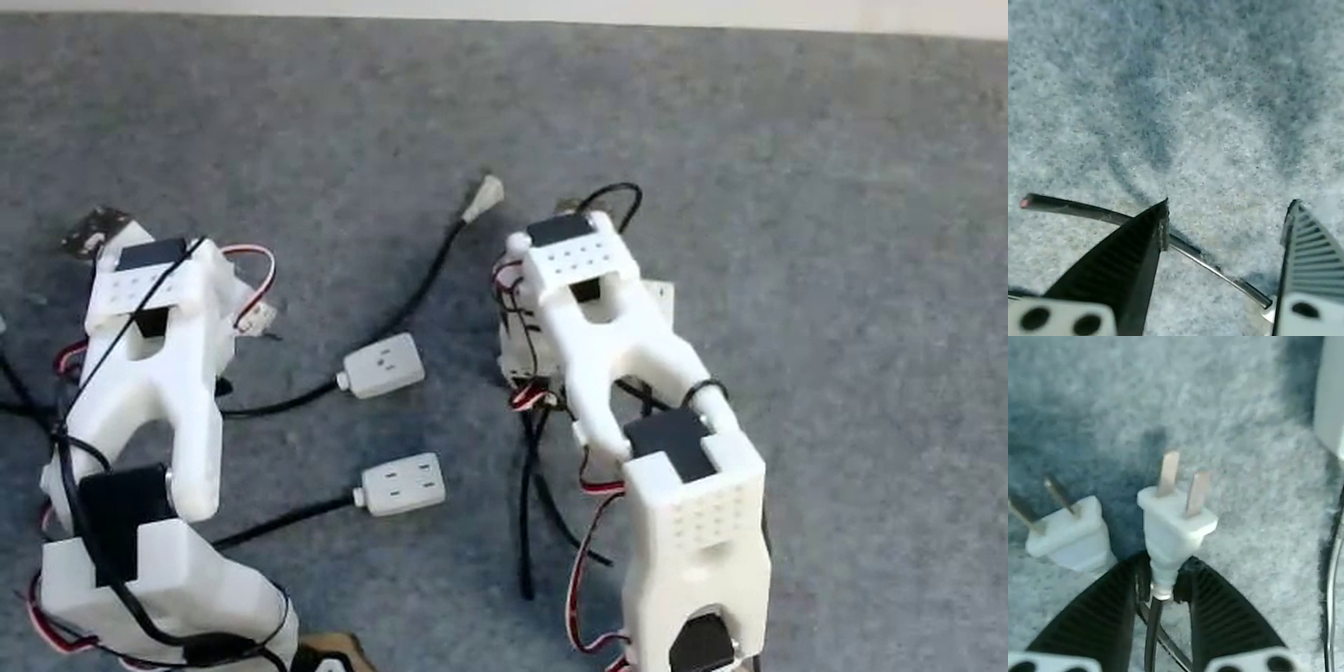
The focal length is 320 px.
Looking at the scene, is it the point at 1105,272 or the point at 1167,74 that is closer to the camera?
the point at 1105,272

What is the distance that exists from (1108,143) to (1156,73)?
0.04m

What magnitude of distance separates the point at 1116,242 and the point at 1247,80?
0.08 m

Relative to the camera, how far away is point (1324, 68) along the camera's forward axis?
5.08 inches

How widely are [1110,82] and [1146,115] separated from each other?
2.0cm

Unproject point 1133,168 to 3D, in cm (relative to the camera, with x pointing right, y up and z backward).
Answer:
(-1.9, 0.0, -14.3)

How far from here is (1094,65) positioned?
12.9 cm

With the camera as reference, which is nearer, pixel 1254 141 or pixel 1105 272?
pixel 1105 272

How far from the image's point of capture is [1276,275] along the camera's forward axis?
0.524 ft

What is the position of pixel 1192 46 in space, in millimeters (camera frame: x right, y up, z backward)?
(7, 49, -127)

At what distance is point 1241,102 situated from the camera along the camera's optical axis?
0.13m

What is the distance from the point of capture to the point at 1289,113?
135mm

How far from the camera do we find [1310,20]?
12.3 centimetres

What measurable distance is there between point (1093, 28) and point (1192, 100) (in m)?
0.05

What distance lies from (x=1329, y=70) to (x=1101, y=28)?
0.307ft

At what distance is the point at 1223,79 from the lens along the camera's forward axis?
131mm

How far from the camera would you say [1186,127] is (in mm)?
137

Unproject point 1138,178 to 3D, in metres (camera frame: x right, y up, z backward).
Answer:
(-0.017, -0.005, -0.145)

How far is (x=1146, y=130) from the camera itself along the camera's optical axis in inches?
5.43

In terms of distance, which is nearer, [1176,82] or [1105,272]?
[1105,272]
